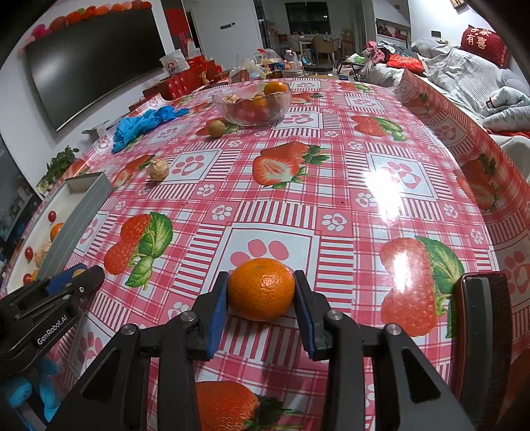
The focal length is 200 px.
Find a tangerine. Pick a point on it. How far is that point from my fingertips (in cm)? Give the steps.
Where the fingertips would meet: pixel (261, 283), depth ≈ 12.9 cm
Tangerine: pixel (261, 289), depth ≈ 9.6 cm
Forward = object depth - fingertip depth = 9.6 - 12.9 = -3.3 cm
Right of the fingertips ≈ 0.0 cm
Down from the fingertips ≈ -0.6 cm
Total distance = √(forward² + right² + down²) = √((-3.3)² + 0.0² + (-0.6)²) = 3.4 cm
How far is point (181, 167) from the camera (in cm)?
24.4
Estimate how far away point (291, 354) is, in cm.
10.0
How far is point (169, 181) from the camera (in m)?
0.231
